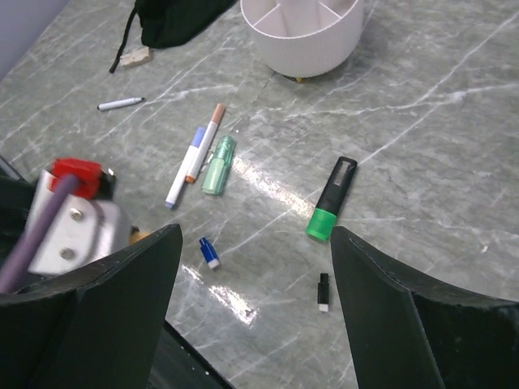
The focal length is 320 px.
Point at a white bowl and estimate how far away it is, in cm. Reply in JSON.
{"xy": [303, 38], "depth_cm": 35.7}
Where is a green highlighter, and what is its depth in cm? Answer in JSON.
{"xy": [216, 173], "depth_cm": 42.4}
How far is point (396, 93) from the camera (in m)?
0.408
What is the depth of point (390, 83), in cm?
41.5
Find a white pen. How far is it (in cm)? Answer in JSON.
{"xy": [179, 180], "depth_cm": 43.8}
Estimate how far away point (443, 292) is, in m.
0.072
